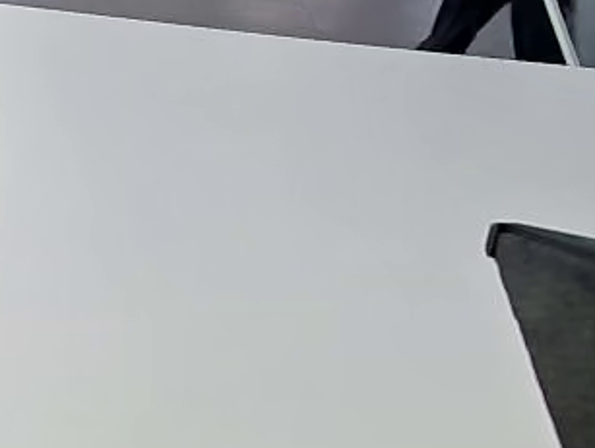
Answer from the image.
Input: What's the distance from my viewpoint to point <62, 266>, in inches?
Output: 8
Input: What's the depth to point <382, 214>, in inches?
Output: 11
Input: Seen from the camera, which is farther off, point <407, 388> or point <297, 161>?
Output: point <297, 161>
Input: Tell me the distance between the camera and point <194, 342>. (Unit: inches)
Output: 8
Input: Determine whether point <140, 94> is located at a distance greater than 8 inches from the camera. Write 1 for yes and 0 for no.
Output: 1
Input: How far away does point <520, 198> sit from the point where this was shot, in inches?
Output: 12
